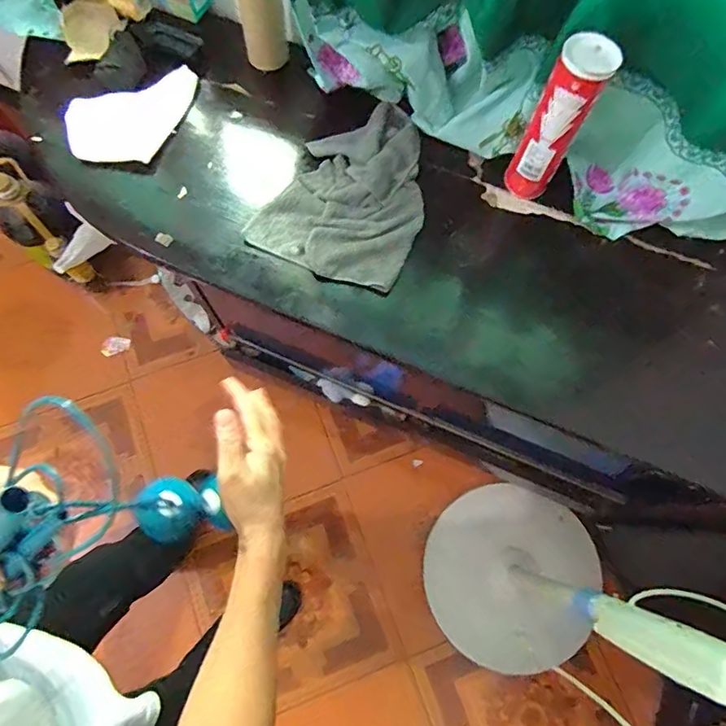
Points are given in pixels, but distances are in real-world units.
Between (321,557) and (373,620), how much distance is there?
17.9 centimetres

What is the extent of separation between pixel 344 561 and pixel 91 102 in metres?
1.043

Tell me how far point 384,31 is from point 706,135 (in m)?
0.444

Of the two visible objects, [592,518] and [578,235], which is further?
[592,518]

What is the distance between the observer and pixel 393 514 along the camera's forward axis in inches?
49.81

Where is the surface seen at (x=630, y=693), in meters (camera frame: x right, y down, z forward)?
(0.546, 0.674, 1.065)

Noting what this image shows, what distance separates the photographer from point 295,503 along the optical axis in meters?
1.253

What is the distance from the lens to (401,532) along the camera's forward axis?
1.253 metres

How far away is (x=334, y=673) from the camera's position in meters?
1.137

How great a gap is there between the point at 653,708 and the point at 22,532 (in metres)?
1.244

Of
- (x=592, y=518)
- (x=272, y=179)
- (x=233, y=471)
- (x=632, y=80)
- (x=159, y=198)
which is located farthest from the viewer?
(x=272, y=179)

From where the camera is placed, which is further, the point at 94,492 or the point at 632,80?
the point at 94,492

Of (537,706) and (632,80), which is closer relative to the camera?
(632,80)

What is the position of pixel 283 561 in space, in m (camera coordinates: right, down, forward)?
(-0.183, 0.458, 1.201)

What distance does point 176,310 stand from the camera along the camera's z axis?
139.4 cm

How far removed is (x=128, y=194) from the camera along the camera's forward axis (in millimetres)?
797

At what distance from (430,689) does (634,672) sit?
0.424 m

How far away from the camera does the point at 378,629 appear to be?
3.818 feet

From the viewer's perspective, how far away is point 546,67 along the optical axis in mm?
654

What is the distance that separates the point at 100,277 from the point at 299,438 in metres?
0.693

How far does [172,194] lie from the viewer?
0.800m

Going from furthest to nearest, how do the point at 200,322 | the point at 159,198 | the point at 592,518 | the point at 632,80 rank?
1. the point at 200,322
2. the point at 592,518
3. the point at 159,198
4. the point at 632,80

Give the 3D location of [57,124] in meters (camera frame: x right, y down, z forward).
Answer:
(-0.477, -0.373, 0.813)
